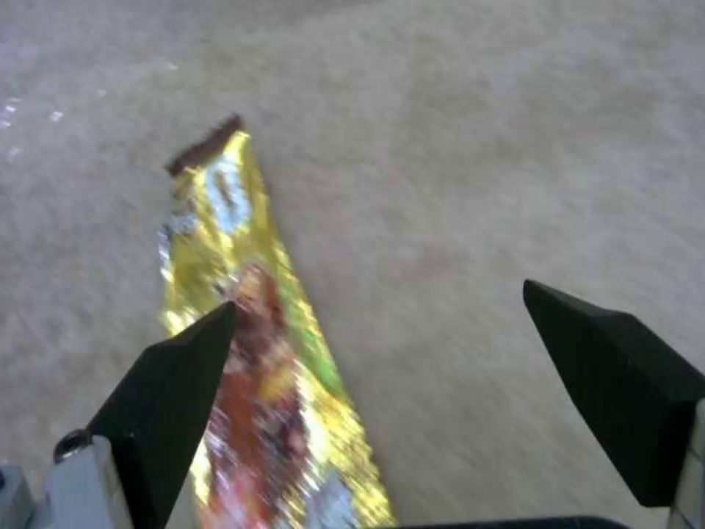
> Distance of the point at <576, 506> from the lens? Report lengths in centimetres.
16.6 cm
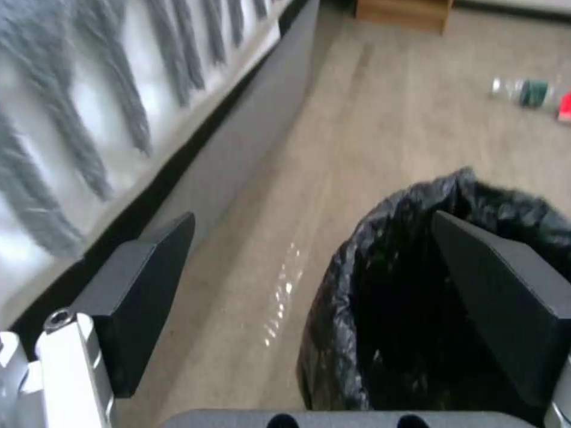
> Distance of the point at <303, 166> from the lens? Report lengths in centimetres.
76.9 cm
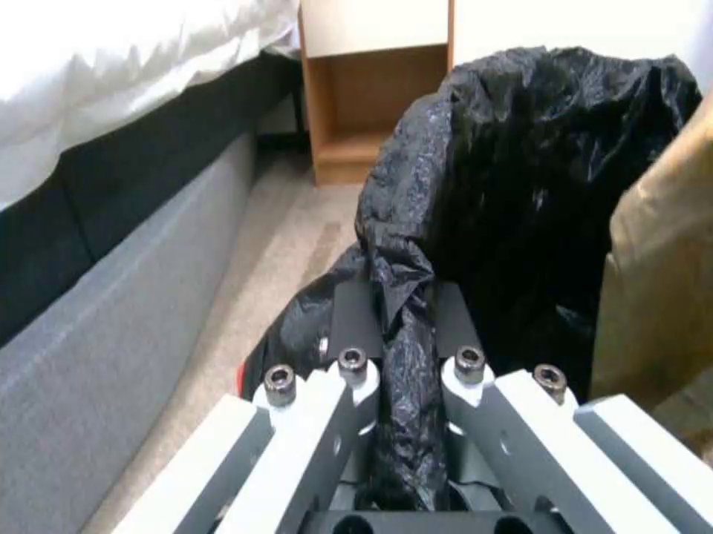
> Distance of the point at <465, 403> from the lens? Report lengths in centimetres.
8.6 cm
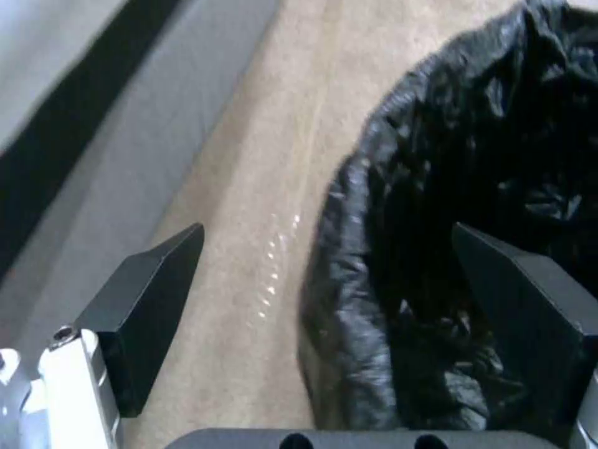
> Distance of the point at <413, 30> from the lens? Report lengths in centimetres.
69.3 cm
